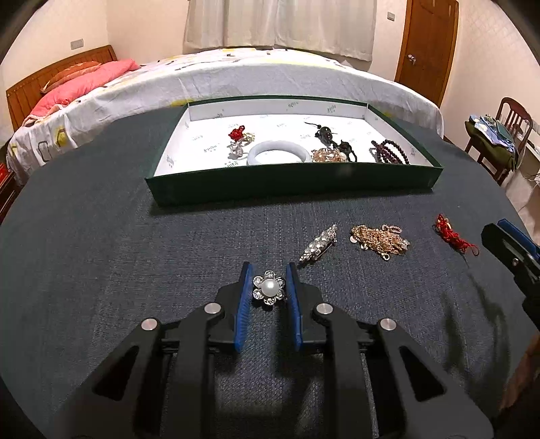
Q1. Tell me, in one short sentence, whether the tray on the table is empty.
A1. No, the tray has several items in it.

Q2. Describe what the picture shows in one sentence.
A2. A black gripper with blue-tipped fingers holds a pearl flower-shaped piece of jewelry over a dark cloth-covered table, with more jewelry lying on the table and in a green-sided white tray, and a bed in the background.

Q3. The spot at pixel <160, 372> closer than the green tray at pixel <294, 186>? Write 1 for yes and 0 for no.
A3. 1

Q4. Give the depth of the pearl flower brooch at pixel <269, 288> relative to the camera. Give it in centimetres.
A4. 12 centimetres

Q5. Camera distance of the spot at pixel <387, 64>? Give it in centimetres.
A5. 140 centimetres

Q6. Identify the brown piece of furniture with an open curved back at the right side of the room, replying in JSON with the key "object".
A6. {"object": "chair"}

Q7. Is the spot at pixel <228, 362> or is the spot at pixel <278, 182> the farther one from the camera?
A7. The spot at pixel <278, 182>

